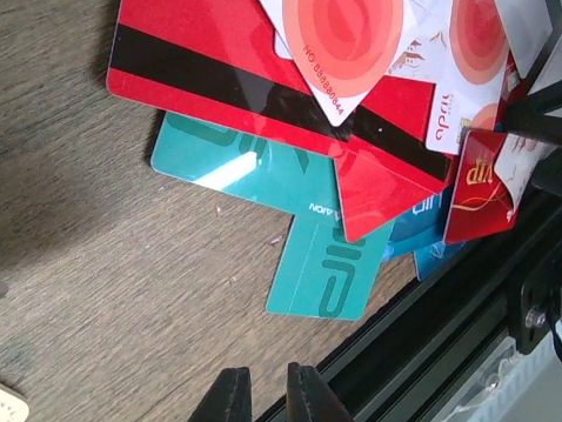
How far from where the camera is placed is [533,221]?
0.300 m

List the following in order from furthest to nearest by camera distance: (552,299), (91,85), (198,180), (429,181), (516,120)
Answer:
1. (552,299)
2. (516,120)
3. (429,181)
4. (198,180)
5. (91,85)

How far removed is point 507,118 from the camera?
23.4 cm

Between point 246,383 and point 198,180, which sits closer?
point 246,383

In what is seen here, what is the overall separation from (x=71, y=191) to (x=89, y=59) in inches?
1.34

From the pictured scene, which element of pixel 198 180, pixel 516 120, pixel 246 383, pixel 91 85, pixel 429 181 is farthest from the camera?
pixel 516 120

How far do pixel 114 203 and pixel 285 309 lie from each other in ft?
0.264

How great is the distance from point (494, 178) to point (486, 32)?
0.239 feet

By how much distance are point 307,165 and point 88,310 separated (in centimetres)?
8.6

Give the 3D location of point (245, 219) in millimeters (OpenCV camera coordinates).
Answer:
(-12, 3, 157)

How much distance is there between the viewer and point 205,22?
0.416ft

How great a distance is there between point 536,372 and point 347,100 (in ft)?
0.992

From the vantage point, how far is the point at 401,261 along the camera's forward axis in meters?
0.218

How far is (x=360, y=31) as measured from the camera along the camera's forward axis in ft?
0.521

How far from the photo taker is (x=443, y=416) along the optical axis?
0.273m

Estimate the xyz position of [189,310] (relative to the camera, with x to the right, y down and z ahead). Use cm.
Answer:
(-3.1, 3.3, 15.2)

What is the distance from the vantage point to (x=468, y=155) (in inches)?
8.61

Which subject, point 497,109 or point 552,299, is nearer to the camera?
point 497,109

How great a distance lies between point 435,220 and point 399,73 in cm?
7.9

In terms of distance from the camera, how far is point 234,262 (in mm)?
159

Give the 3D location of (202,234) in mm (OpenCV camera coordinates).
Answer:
(-25, 8, 148)

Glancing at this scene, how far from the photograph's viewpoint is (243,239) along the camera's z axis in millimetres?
159

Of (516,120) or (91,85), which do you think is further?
(516,120)
